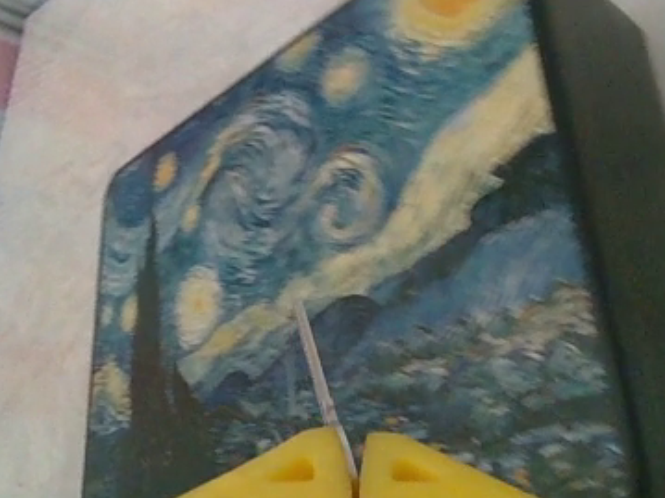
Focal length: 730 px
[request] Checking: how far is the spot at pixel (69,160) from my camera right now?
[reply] 63.8 cm
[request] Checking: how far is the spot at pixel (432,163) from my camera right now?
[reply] 20.2 cm
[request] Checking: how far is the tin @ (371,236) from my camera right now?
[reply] 21.5 cm
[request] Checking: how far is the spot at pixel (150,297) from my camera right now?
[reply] 30.3 cm
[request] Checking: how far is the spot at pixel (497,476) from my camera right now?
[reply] 16.9 cm
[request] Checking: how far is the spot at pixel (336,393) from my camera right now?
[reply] 21.3 cm
